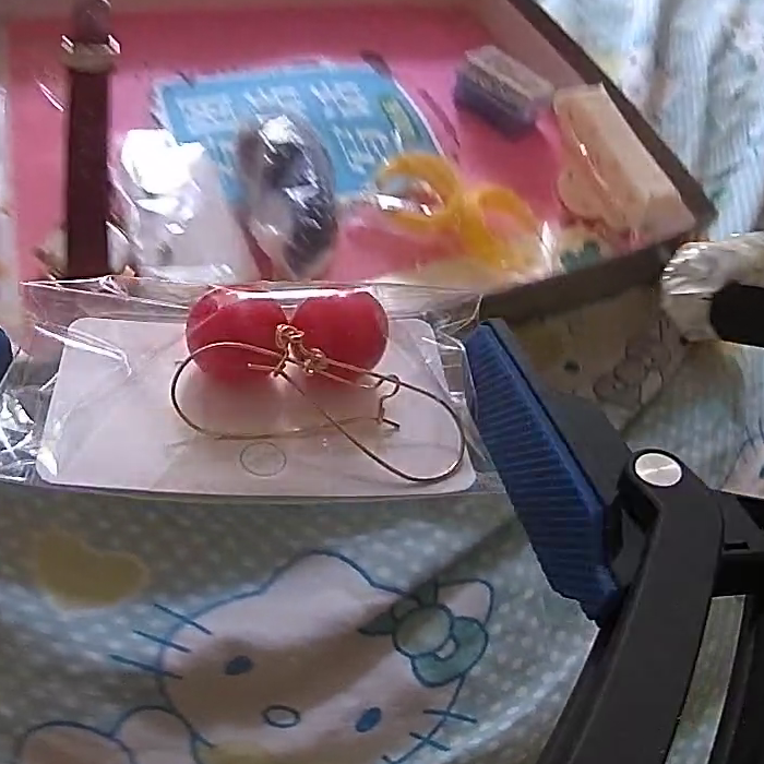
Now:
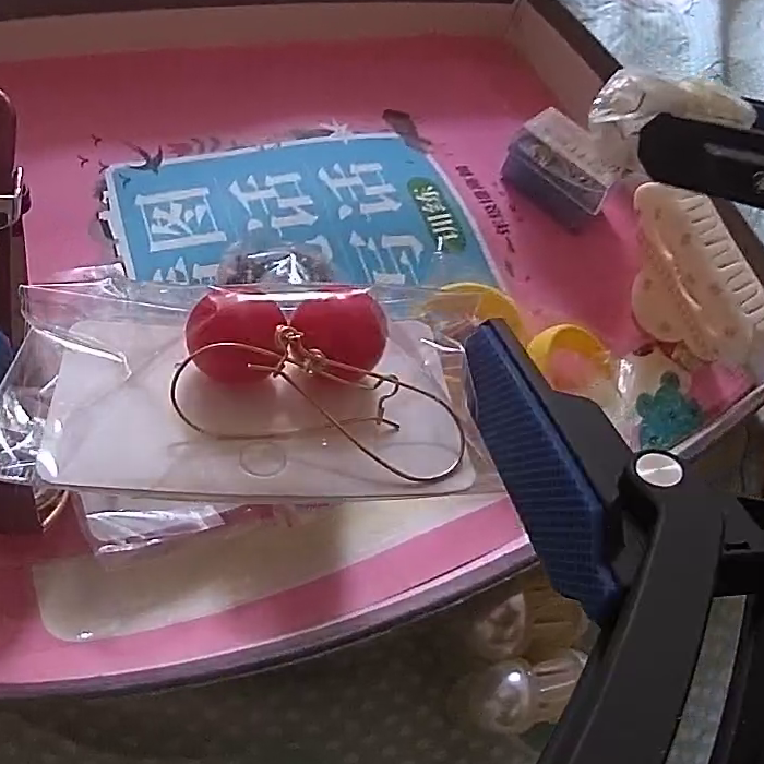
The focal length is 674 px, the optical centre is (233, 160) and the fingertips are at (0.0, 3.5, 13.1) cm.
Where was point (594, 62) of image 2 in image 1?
[539, 25]
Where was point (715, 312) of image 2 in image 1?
[618, 184]
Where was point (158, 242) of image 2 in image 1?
[193, 127]
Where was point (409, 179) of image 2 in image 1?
[379, 95]
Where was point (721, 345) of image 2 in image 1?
[627, 212]
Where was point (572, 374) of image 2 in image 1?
[504, 229]
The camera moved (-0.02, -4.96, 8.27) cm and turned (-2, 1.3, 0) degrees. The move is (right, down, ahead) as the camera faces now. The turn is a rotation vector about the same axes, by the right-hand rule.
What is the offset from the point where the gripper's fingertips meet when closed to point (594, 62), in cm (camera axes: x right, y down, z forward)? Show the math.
Same point in image 1: (539, 25)
Lens distortion: too large to triangulate
Depth ≈ 27.7 cm
Right of the camera ≈ 16.7 cm
Down from the camera ≈ -4.5 cm
From the fingertips = (right, down, depth) − fingertips = (16.7, -4.5, 27.7) − (0.0, 3.5, 13.1) = (16.7, -8.0, 14.6) cm
Between the fingers? no
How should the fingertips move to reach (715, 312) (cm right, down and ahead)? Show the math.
Same point in image 1: (618, 184)
Lens distortion: too large to triangulate
Depth ≈ 18.0 cm
Right of the camera ≈ 16.2 cm
Down from the camera ≈ 5.1 cm
From the fingertips = (right, down, depth) − fingertips = (16.2, 5.1, 18.0) − (0.0, 3.5, 13.1) = (16.2, 1.6, 4.9) cm
Between the fingers? no
